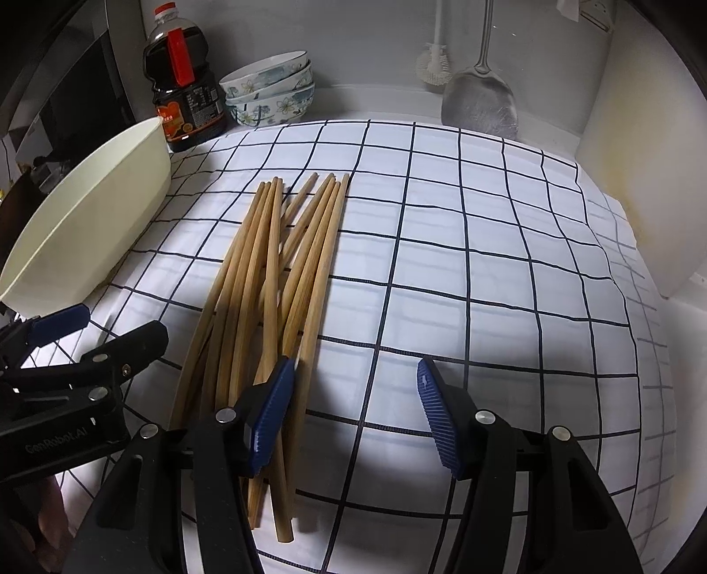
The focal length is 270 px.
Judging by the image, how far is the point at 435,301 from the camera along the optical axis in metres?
0.15

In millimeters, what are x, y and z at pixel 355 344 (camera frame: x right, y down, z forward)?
(0, 22, 139)

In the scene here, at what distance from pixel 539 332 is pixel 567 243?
10.0 centimetres

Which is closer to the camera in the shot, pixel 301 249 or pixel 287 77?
pixel 301 249

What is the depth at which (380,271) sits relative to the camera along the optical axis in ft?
0.54

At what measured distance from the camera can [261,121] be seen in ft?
0.86

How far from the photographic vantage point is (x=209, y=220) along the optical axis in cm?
19.9

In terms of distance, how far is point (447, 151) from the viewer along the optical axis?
227 mm

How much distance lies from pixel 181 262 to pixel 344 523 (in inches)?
7.85

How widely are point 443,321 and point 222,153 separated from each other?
298mm

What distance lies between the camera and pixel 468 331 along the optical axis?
0.14 metres

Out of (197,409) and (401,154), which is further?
(401,154)

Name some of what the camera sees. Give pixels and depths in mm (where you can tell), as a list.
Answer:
- dark sauce bottle (183, 88)
- white oval basin (88, 221)
- white wall (640, 177)
- metal spatula (479, 102): 215 mm
- white brush (435, 62)

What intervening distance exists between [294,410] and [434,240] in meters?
0.14

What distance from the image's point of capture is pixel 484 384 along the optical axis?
124mm

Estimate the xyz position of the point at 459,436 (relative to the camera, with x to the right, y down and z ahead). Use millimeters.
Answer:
(31, 40, 69)

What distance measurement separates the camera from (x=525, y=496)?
8.8cm

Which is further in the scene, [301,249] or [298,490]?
[301,249]
